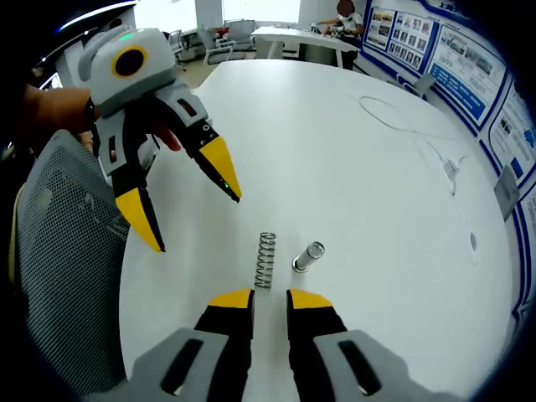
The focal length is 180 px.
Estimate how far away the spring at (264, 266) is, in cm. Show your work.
Real size: about 5.3 cm
Endpoints: (262, 288), (268, 232)
Size in pixels = sqrt((268 - 262)^2 + (288 - 232)^2) = 56 px
Depth = focal length * real size / size in pixels = 180 * 5.3 / 56 = 17.0 cm
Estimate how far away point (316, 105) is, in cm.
30.1
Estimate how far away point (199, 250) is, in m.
0.17
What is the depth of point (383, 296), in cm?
14.4
